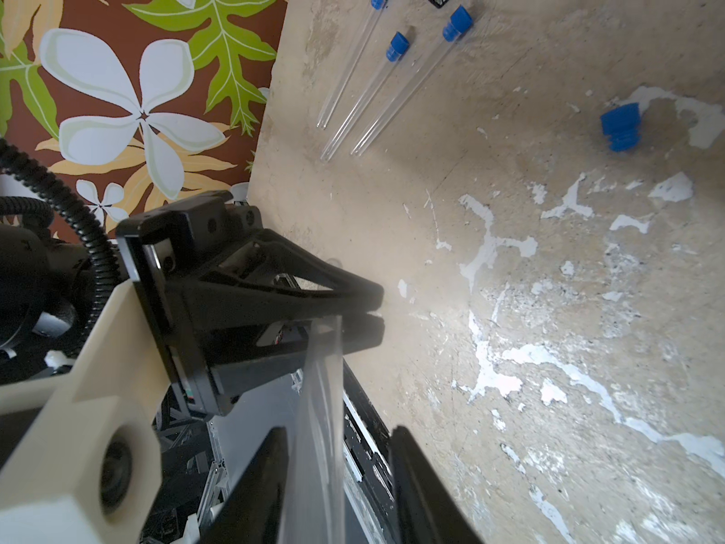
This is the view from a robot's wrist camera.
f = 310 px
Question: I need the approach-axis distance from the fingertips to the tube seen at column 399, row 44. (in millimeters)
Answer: 291 millimeters

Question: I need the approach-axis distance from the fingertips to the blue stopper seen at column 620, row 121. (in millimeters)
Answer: 121 millimeters

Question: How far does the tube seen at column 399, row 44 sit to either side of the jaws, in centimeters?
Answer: 5.8 centimeters to the right

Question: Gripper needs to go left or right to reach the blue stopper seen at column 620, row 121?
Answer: right

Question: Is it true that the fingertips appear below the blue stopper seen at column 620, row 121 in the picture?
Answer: yes

